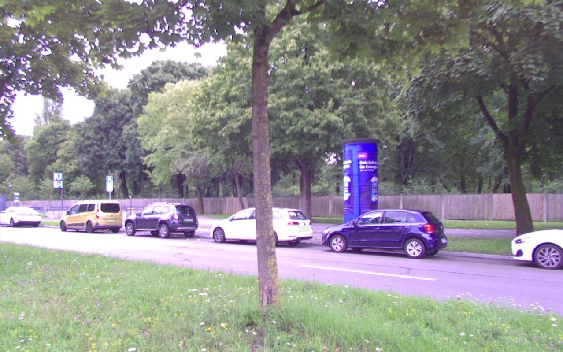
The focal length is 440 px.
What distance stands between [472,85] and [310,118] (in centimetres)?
930

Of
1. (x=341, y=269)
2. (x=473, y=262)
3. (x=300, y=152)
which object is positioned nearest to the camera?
(x=341, y=269)

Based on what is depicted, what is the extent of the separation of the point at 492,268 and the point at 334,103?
13749 millimetres

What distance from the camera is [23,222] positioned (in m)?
29.6

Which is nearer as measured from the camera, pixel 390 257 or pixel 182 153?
pixel 390 257

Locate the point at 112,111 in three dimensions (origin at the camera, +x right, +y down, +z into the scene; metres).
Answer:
(-23.83, -8.93, 60.68)

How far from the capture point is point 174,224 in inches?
778

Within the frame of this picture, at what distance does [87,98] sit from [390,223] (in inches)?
379

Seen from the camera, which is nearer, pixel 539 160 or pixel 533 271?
pixel 533 271

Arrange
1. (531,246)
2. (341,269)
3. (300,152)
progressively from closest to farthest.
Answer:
(341,269) < (531,246) < (300,152)

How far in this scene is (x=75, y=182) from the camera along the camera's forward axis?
67181 mm

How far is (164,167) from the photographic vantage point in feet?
132

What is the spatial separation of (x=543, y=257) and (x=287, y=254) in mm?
6829

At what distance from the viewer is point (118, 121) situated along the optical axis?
60.7m

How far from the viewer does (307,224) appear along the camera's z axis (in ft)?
54.8

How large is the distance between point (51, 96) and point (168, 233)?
10.8 metres

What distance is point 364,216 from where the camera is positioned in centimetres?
1441

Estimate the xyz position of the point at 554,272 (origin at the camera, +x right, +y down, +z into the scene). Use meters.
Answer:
(6.58, 2.27, 11.24)

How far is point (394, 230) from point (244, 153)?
55.9 ft

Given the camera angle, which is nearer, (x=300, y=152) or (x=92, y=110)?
(x=300, y=152)

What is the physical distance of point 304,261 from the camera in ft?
39.0

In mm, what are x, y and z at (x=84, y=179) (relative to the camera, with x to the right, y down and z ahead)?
(-31571, 548, 67944)

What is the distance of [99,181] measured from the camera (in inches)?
2731
